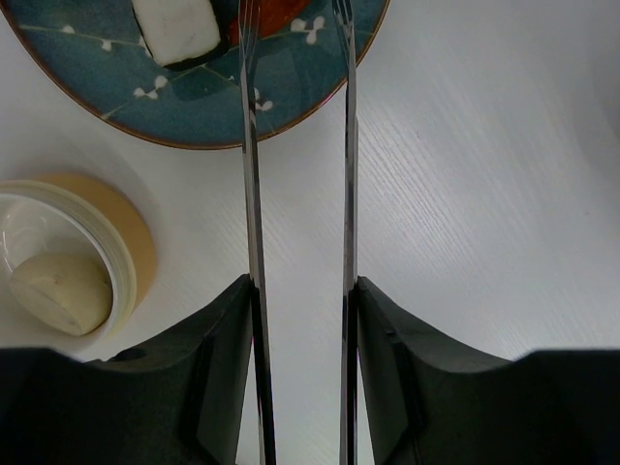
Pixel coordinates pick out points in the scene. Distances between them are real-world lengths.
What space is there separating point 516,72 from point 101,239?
0.270m

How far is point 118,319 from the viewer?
0.235 metres

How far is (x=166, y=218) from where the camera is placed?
265 mm

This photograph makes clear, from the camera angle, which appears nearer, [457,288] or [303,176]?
[303,176]

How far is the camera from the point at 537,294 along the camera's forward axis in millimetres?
282

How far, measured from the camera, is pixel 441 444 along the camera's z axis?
62 mm

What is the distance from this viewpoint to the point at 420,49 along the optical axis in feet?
0.750

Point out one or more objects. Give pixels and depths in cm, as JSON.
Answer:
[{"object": "teal plate", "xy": [193, 107], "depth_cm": 22.2}, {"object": "tan-rimmed lunch box bowl", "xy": [132, 242], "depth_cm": 23.9}, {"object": "red-orange sausage", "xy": [280, 15], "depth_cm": 20.5}, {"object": "cream bun", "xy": [61, 291], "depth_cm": 21.7}]

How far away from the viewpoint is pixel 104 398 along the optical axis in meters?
0.046

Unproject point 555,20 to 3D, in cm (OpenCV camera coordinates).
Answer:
(14.6, -12.8, 22.3)

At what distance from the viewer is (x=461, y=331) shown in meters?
0.293

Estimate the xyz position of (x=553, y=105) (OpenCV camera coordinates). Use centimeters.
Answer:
(15.5, -8.4, 23.8)

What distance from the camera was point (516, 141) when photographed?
24.6cm

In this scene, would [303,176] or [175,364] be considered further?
[303,176]

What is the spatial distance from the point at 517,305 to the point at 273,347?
0.191 metres

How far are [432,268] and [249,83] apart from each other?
0.178m

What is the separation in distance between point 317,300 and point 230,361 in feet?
0.613

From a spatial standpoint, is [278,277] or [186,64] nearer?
[186,64]
